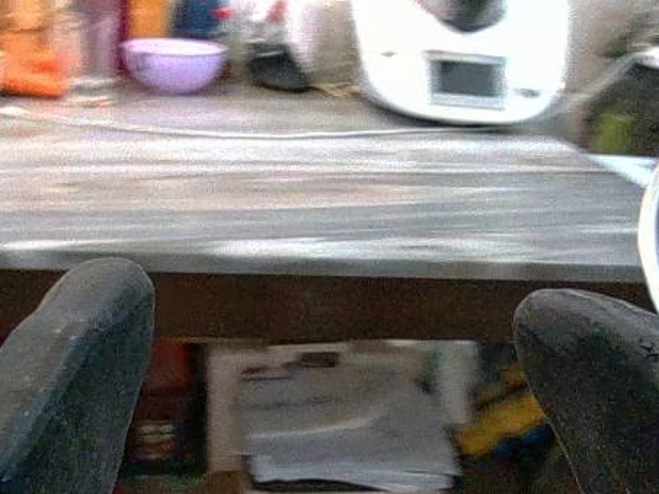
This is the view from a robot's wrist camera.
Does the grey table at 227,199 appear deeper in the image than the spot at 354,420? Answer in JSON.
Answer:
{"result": false}
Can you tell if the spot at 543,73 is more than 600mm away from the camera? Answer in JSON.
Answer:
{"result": true}
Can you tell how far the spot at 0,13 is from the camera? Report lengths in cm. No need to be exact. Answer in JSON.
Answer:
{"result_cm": 79}
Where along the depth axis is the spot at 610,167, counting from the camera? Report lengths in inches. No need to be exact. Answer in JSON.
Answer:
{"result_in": 28}
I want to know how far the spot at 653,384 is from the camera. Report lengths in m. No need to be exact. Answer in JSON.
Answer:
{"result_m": 0.07}
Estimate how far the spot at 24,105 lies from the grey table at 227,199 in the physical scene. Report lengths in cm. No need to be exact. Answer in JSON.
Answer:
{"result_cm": 35}
